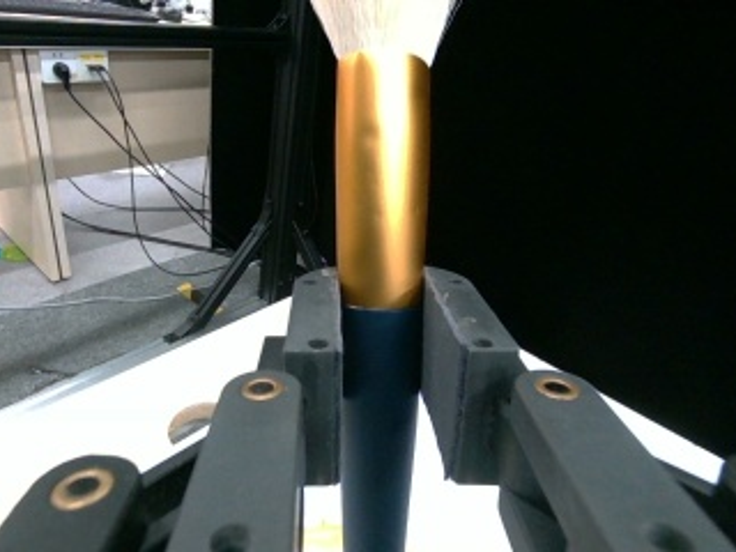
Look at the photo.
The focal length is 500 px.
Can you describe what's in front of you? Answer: My dark gripper jaws are on either side of an upright brush with pale bristles, a shiny gold band and a dark blue handle. Below it is a white surface, with a black backdrop behind and to the right. On the left I can see a black metal frame, a grey floor, and a desk with cables hanging from a power outlet.
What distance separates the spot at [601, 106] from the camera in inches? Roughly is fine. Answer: approximately 29 inches
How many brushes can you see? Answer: Just one brush.
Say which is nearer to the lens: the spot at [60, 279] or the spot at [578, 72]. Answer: the spot at [578, 72]
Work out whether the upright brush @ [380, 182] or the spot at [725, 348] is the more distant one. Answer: the spot at [725, 348]
